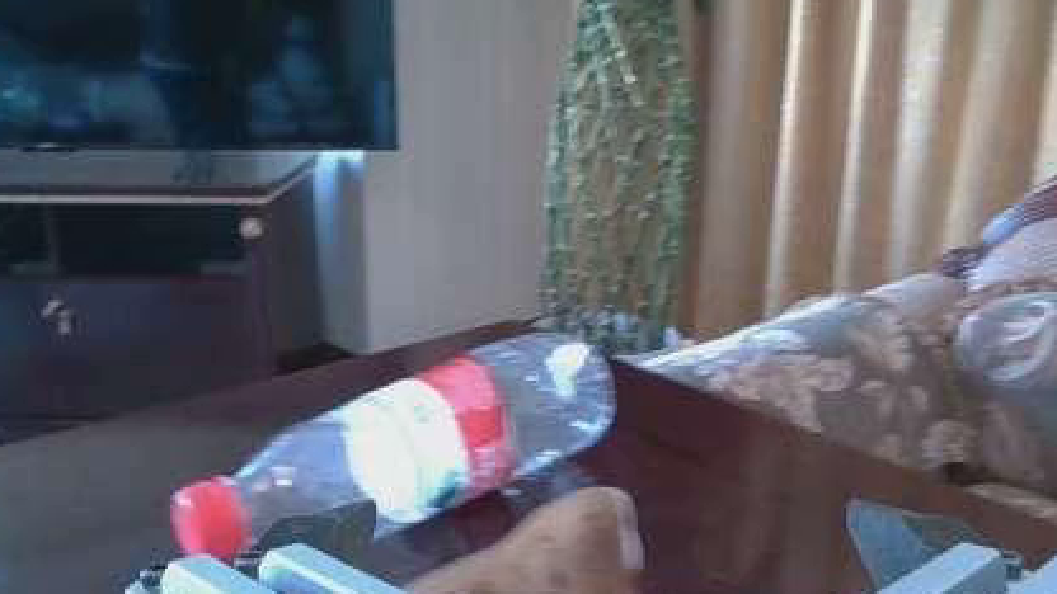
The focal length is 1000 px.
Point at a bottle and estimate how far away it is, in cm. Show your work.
Pixel: (438, 437)
Opposite edges: (182, 544), (607, 369)
Apparent size = √((607 − 182)² + (544 − 369)²) = 460 px
Actual size ≈ 21.3 cm
Depth = focal length × actual size ÷ apparent size = 1000 × 21.3 ÷ 460 = 46.3 cm
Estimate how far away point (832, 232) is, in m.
2.498
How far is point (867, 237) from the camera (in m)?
2.411
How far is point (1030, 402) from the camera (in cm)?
131.1
